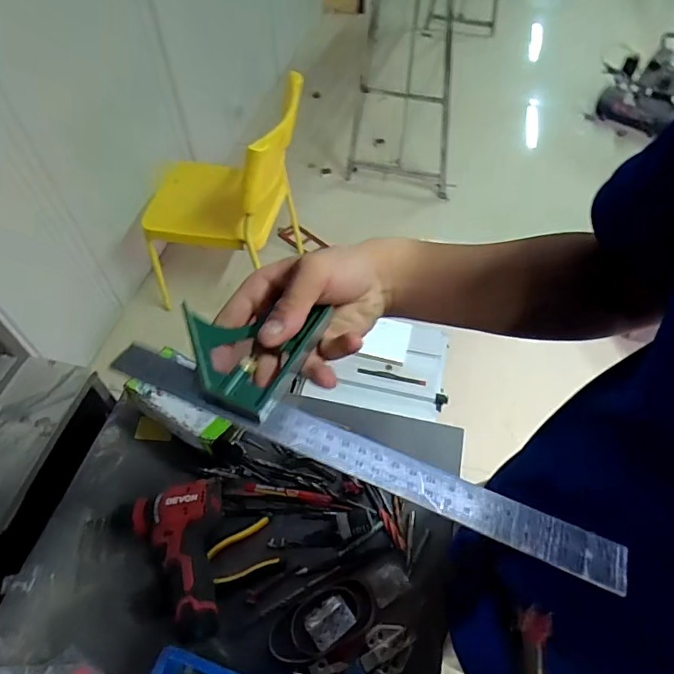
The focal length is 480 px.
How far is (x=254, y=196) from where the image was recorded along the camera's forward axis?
53.53 inches

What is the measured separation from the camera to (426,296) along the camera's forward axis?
38.5cm

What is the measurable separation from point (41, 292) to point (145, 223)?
45.6 cm

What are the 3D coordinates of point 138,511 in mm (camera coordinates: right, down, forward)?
(-278, 245, 678)

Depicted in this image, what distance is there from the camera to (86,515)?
690mm

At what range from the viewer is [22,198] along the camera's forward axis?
1419mm

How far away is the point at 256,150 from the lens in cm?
122.8

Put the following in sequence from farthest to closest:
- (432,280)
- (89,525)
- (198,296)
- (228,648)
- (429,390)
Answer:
(198,296) → (429,390) → (89,525) → (228,648) → (432,280)

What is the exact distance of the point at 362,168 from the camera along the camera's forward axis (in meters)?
2.28

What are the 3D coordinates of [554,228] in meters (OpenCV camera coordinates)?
(1.195, -0.598, 2.665)

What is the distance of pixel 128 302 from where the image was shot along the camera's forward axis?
71.44 inches

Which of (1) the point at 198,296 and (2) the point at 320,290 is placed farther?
(1) the point at 198,296

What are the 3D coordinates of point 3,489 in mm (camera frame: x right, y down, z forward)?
(-437, 200, 635)

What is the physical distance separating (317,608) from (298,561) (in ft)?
0.21

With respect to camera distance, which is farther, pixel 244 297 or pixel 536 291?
pixel 536 291

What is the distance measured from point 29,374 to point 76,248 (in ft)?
3.38

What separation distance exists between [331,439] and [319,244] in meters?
1.88

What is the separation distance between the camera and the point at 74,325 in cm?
173.5

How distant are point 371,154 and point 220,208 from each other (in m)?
1.09

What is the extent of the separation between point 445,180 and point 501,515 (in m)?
2.23

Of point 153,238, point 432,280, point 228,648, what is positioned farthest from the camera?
point 153,238

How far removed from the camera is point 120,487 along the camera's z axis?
29.14 inches

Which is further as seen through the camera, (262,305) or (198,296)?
(198,296)
